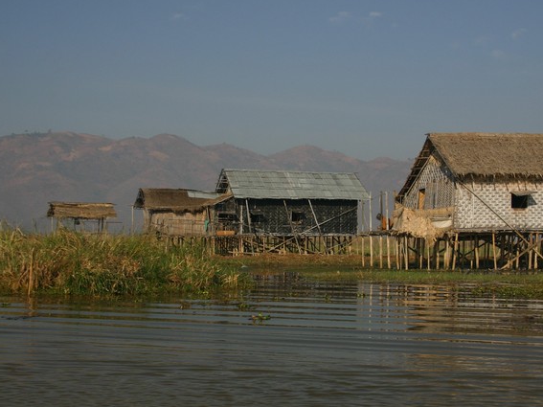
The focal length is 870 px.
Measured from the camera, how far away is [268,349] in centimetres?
1114

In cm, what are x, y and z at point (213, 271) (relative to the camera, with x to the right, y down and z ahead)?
(-142, 166, 2116)

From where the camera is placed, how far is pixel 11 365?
9.70 meters

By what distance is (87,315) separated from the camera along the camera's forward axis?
1484 cm

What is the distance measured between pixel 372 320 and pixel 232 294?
5.96 metres

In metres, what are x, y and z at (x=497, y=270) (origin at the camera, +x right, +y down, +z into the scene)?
(8.43, 2.50, 31.89)

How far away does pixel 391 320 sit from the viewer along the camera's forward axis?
586 inches

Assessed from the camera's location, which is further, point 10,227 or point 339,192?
point 339,192

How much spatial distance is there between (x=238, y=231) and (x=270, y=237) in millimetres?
1761

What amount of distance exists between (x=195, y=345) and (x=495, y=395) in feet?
14.9

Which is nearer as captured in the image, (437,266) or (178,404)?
(178,404)

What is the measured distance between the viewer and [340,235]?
156ft

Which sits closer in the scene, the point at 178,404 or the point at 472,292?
the point at 178,404

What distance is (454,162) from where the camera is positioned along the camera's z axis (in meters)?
33.4

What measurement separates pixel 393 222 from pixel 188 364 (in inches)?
1108

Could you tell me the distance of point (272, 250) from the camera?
46.0 meters

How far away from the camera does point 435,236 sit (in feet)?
113

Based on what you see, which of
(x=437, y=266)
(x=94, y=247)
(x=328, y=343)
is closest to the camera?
(x=328, y=343)

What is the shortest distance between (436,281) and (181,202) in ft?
93.6

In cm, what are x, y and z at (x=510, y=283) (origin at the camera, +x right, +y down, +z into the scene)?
(676, 227, 2414)

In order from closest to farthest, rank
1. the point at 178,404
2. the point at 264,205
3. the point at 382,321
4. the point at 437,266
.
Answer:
1. the point at 178,404
2. the point at 382,321
3. the point at 437,266
4. the point at 264,205

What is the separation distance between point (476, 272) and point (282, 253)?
15333 mm

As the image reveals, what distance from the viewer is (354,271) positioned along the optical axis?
32.7m
